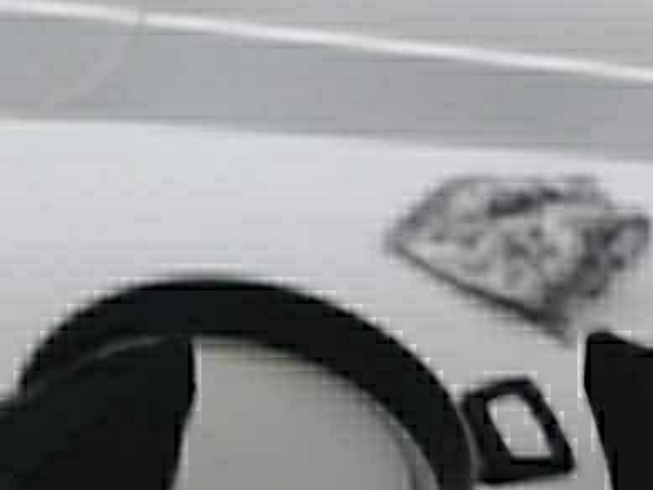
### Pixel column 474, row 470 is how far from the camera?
around 54.9cm

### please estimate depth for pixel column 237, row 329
around 61.2cm

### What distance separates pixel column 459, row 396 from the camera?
around 68.4cm

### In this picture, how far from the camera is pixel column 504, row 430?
around 66.9cm

